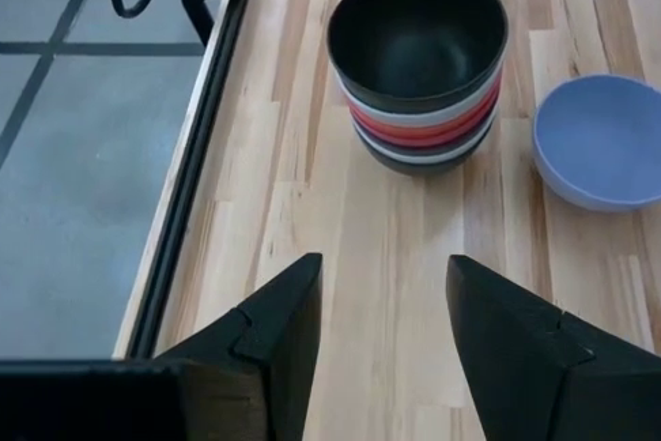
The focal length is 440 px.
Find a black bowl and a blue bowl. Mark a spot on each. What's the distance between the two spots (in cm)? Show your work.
Black bowl: pixel (418, 25), depth ≈ 41.5 cm
Blue bowl: pixel (616, 153), depth ≈ 47.4 cm
Difference across the image ≈ 25.2 cm
Depth difference = 47.4 - 41.5 = 5.9 cm
Straight-line distance = √(difference across the image² + depth difference²) = √(25.2² + 5.9²) = 25.9 cm
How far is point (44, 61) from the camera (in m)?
1.973
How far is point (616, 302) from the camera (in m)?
0.435
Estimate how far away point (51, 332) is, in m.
1.416
